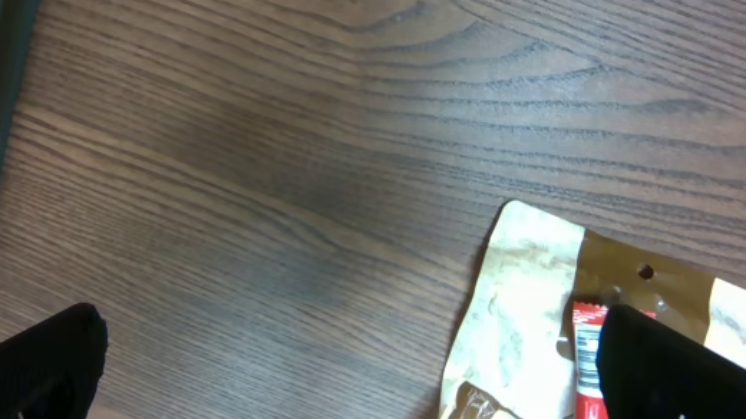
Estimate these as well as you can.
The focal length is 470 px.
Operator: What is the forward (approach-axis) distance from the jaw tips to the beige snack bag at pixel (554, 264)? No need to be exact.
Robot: Close to 12 cm.
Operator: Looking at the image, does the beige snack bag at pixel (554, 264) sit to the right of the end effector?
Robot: Yes.
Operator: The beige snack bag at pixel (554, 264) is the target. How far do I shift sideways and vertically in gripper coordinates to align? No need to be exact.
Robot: It's 11 cm right and 8 cm down.
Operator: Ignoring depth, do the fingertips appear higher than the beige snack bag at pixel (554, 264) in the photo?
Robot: No.
